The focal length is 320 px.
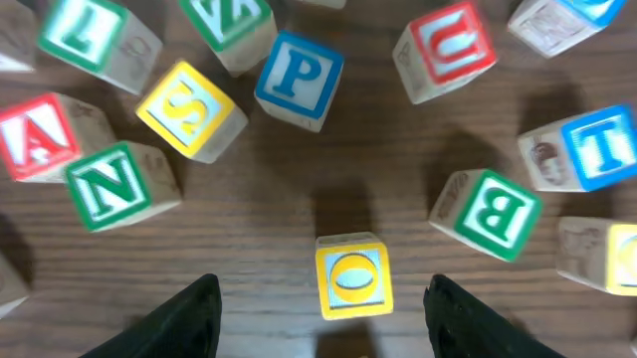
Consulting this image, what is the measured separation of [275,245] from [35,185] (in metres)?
0.121

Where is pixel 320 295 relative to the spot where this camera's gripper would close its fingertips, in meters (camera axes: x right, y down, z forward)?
(0.001, 0.013, 0.034)

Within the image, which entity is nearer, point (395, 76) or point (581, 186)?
point (581, 186)

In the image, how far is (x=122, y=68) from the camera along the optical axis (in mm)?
140

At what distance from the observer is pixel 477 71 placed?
0.133m

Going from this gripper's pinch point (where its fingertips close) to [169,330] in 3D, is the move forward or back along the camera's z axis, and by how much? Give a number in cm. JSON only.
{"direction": "back", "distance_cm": 3.0}

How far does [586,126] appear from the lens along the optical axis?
133 millimetres

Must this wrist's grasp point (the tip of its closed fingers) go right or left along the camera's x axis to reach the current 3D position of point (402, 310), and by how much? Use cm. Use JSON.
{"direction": "right", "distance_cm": 4.1}

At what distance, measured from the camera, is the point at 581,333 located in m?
0.159

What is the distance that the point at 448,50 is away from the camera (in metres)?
0.133

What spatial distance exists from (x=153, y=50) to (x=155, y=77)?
0.013 meters

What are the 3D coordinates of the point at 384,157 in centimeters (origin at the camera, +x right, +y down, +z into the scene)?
(3.1, -1.1, 16.0)

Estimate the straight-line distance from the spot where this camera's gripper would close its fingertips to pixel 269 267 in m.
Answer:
0.068

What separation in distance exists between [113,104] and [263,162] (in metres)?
0.080

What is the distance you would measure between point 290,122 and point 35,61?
5.11 inches

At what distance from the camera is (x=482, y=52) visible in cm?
13.3

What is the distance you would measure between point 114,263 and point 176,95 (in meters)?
0.090

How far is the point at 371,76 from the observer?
162 mm

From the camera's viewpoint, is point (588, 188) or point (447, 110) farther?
point (447, 110)

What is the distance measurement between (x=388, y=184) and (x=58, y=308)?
0.173 metres

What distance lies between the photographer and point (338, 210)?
0.522 ft

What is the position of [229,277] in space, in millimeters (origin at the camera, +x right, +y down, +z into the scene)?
(-45, 48, 157)

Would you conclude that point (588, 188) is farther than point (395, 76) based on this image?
No

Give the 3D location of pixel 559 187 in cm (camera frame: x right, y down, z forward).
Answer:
(10.7, 0.4, 14.4)

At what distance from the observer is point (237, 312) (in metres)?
0.158
